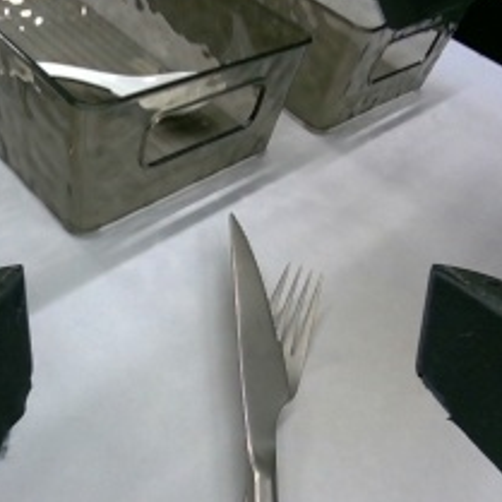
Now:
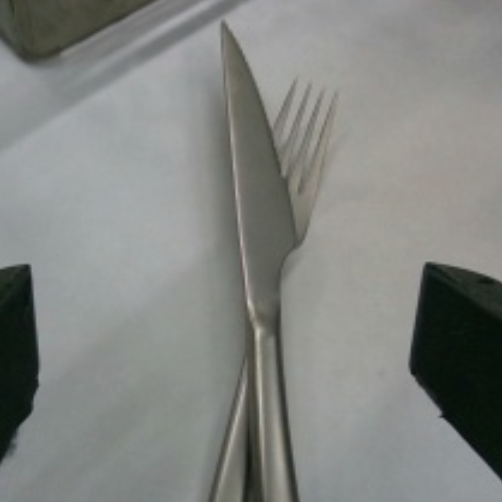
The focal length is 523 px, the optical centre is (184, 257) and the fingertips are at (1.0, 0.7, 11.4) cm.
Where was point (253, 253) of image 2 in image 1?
[253, 404]
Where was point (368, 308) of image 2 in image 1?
[352, 459]
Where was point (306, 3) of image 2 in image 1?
[297, 199]
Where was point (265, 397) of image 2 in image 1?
out of view
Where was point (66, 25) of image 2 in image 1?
[107, 207]
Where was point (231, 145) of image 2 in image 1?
[236, 311]
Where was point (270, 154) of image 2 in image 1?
[267, 321]
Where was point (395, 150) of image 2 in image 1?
[371, 321]
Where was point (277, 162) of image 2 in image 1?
[273, 327]
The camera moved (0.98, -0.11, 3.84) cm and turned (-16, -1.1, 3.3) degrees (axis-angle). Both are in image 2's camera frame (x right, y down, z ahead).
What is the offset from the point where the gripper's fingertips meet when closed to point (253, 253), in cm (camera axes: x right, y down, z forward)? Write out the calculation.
In image 1: (253, 404)
Lens distortion: small
With the camera's turn undone = (253, 404) rotated by (16, 1.1, -3.3) degrees = (265, 250)
Disparity in x = 265 - 253 = 12 px
Pixels from centre = 265 - 184 = 81 px
Depth = (focal length * move right - pixels from centre * move ahead) / disparity = (523 * 0.98 - 81 * 3.84) / 12 = (512.54 - 311.04) / 12 = 201.5 / 12 = 16.8 cm
Right of the camera = (x - centre x) * depth / focal length = (253 - 184) * 16.8 / 523 = 2.2 cm
Down from the camera = (y - centre y) * depth / focal length = (253 - 257) * 16.8 / 523 = -0.1 cm
Offset = (right, down, depth) - fingertips = (2.2, -0.1, 16.8) - (1.0, 0.7, 11.4) = (1.2, -0.8, 5.4) cm
Between the fingers? no
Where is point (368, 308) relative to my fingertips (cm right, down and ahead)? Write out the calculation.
In image 1: (352, 459)
Lens distortion: small, but the point shifts too little to triangulate reliably
Depth: about 18.4 cm
Right of the camera = (x - centre x) * depth / focal length = (368 - 184) * 18.4 / 523 = 6.5 cm
Down from the camera = (y - centre y) * depth / focal length = (308 - 257) * 18.4 / 523 = 1.8 cm
Offset = (right, down, depth) - fingertips = (6.5, 1.8, 18.4) - (1.0, 0.7, 11.4) = (5.5, 1.1, 7.0) cm
Between the fingers? no
